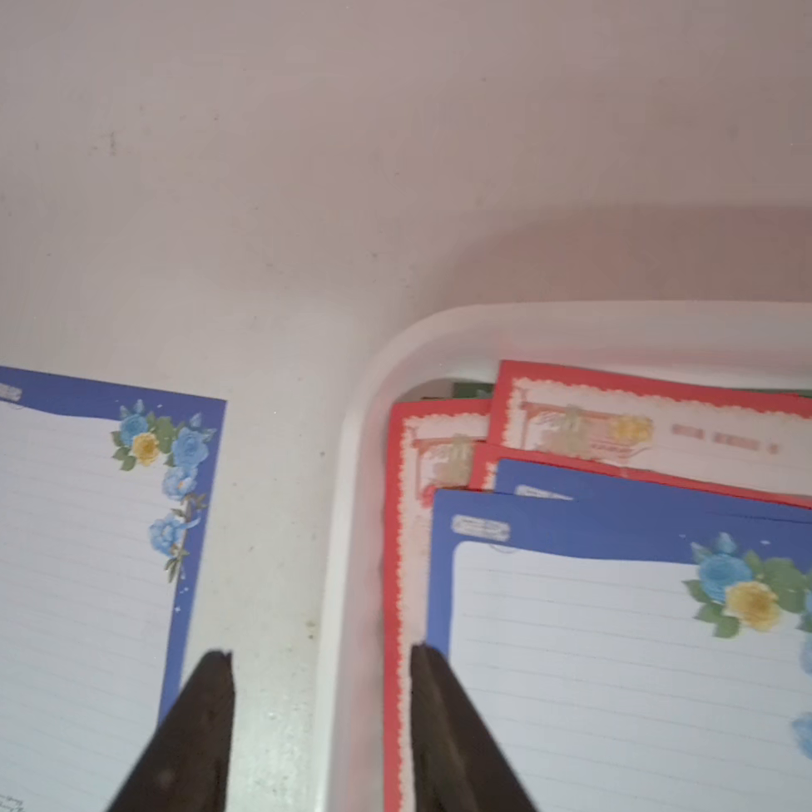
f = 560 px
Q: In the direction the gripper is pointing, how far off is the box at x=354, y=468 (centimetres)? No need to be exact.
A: 14
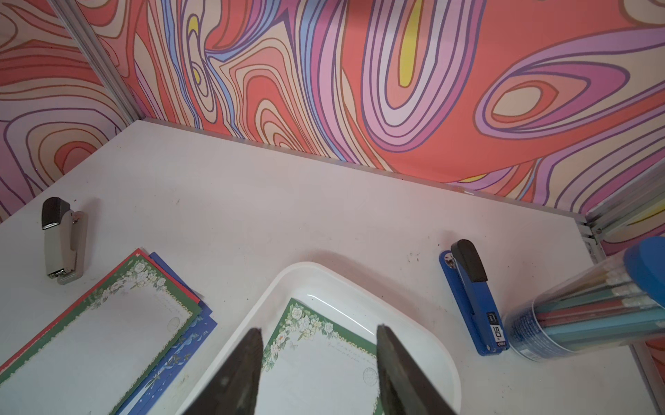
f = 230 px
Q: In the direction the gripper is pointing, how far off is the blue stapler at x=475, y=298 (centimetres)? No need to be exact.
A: 19
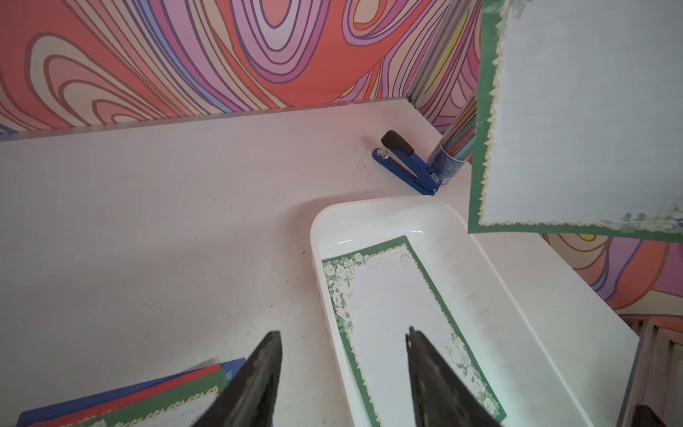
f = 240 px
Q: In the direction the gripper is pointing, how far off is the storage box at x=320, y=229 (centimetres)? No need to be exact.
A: 20
